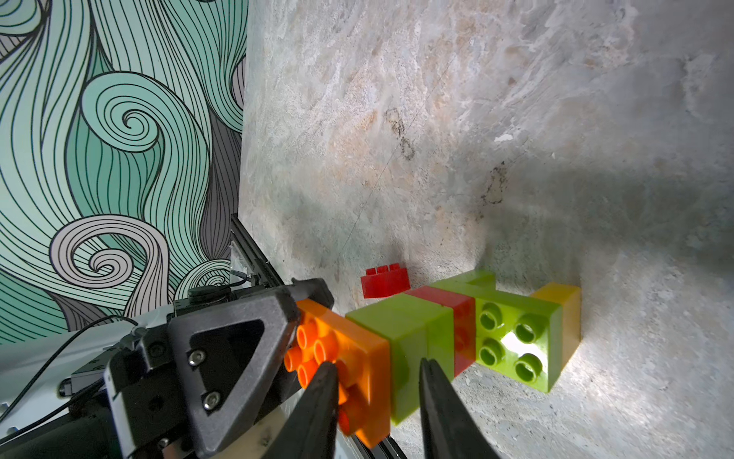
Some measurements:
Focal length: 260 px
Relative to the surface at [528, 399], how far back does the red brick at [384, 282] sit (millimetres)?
~57 mm
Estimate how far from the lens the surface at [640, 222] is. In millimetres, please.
~124 mm
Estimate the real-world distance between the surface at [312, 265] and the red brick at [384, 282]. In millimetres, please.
~165 mm
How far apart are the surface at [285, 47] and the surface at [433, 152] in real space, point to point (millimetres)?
~328 mm
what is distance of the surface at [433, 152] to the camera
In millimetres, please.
~204 mm
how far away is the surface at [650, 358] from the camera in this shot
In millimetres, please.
~125 mm
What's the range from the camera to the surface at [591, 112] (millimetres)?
~134 mm
